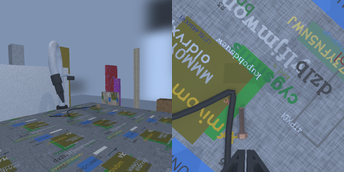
What is the depth value of the spot at (276, 111) (meters)? Tell me briefly.
Answer: Estimated at 0.225 meters.
Is it more than 0.43 meters from the camera to the bolt at pixel (241, 125)?
Answer: No
Say how far the bolt at pixel (241, 125) is from the spot at (206, 116). [meters] Tell me briefly.
Answer: Somewhere around 0.039 meters.
What distance separates the spot at (223, 129) from the camera (meters)? Tell me briefly.
Answer: Somewhere near 0.222 meters.
Estimate the camera's range to the spot at (190, 120). [meters] Tell me briefly.
Answer: It's roughly 0.219 meters from the lens.
